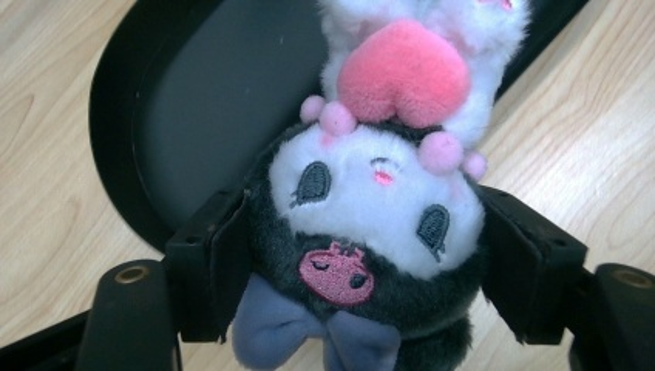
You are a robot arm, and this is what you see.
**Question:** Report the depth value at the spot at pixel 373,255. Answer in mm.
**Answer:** 70 millimeters

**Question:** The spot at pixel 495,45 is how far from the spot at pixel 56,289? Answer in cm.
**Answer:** 23.3 centimeters

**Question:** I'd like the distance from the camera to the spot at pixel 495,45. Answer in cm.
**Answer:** 6.8 centimeters

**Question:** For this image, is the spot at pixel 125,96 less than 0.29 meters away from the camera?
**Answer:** Yes

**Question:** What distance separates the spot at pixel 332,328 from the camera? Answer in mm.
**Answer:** 76 millimeters

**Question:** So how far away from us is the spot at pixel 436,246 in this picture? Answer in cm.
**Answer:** 7.0 centimeters

